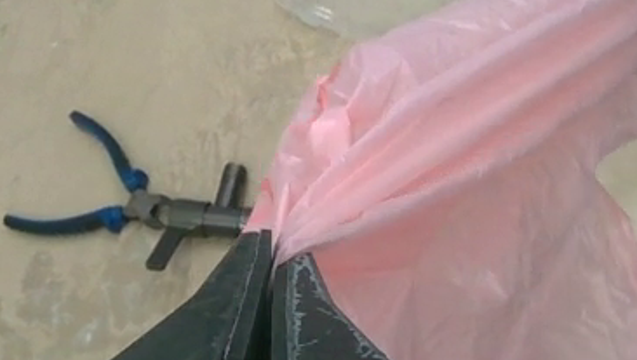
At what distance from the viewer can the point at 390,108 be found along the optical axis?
170mm

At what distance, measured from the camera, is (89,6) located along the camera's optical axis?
29.06 inches

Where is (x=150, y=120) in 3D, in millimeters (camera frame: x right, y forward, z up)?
(-150, 665, 54)

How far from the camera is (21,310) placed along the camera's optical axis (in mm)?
607

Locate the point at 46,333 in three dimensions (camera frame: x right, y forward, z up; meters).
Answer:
(-0.215, 0.595, -0.120)

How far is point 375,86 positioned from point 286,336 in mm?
92

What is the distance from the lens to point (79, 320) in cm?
59.4

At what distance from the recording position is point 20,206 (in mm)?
651

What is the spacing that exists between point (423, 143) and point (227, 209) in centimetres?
42.9

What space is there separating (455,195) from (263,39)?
0.523 meters

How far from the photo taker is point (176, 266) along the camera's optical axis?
599mm

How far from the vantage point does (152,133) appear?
65.9 centimetres

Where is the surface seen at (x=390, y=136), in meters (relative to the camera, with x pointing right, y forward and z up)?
(0.016, 0.165, 0.010)

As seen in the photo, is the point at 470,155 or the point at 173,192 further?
the point at 173,192

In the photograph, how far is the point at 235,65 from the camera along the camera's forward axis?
0.674 meters

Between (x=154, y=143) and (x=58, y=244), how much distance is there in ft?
0.380

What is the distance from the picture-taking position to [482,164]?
18.7 cm

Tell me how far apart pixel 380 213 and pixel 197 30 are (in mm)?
573

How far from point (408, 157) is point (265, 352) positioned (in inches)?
2.73
